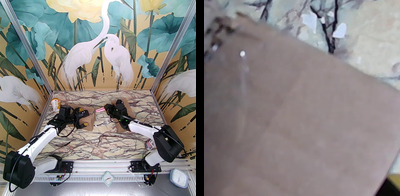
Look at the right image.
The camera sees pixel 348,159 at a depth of 8.4 centimetres.
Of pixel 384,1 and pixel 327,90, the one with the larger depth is pixel 384,1.
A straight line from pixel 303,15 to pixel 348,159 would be 22.3 centimetres long.
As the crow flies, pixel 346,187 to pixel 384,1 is 23.1 centimetres.
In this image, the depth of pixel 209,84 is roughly 9.6 centimetres.
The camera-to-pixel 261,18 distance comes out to 29.3 centimetres.
